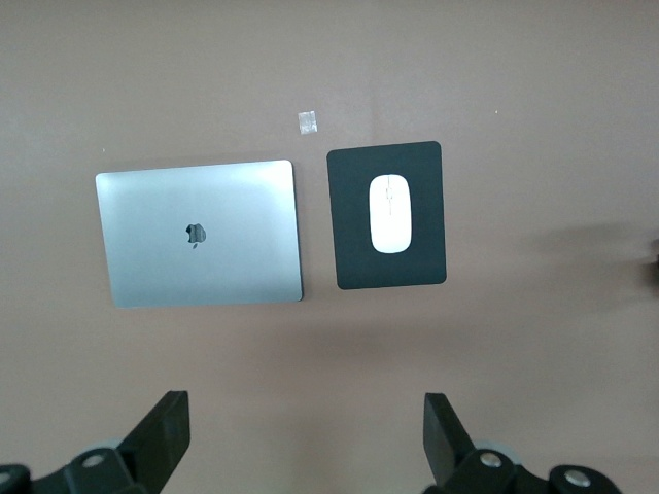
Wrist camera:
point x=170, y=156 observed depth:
59.4 cm.
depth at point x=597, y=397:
60.4 cm.
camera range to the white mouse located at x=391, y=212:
58.2 cm.
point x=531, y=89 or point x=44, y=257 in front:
Point x=531, y=89.
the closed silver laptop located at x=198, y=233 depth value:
60.0 cm.
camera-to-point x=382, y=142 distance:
56.9 cm.
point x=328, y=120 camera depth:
56.9 cm.
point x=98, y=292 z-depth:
63.7 cm.
